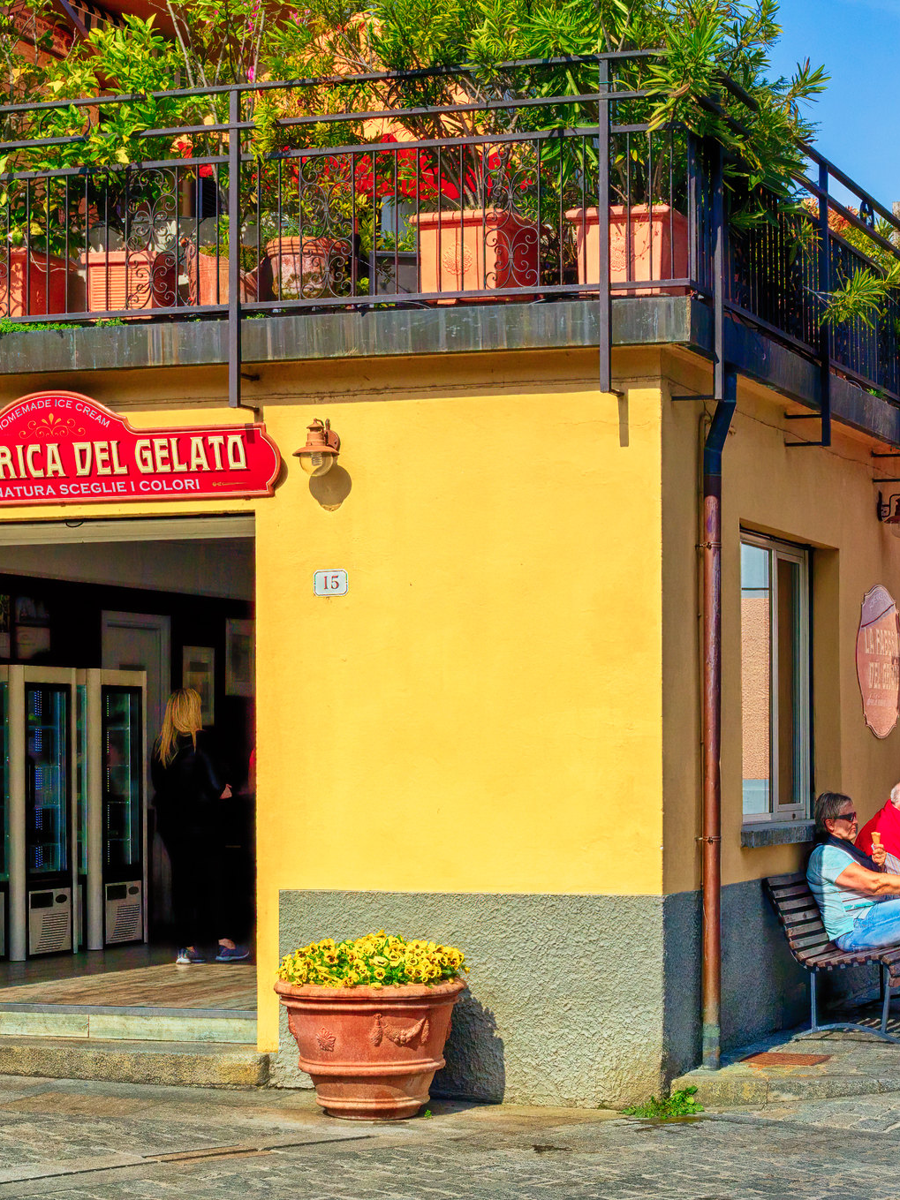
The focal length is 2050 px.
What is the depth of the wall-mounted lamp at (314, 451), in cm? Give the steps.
Edge pixels: (318, 418), (318, 477)
Actual span ≈ 27.5 cm
Span in pixels = 477 - 418 = 59 px
Depth = focal length · actual span / span in pixels = 2050 · 27.5 / 59 = 955.5 cm
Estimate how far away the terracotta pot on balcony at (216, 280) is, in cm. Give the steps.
Edge pixels: (189, 283), (258, 282)
Actual span ≈ 35.2 cm
Span in pixels = √((258 - 189)² + (283 - 282)²) = 69 px
Depth = focal length · actual span / span in pixels = 2050 · 35.2 / 69 = 1045.8 cm
